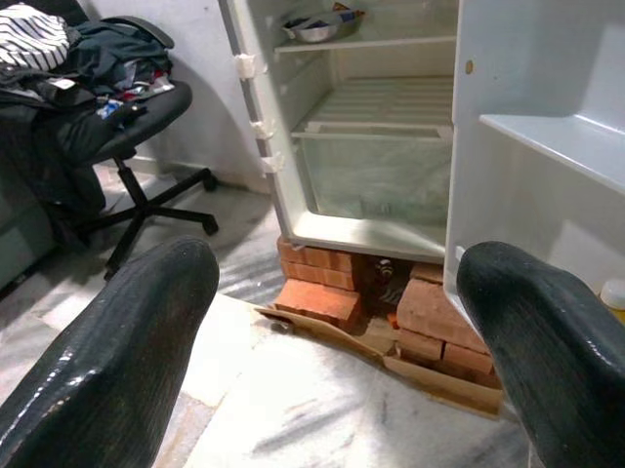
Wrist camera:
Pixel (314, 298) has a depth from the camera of 1016 millimetres.
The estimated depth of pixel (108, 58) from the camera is 1120 millimetres.
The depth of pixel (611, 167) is 352 millimetres.
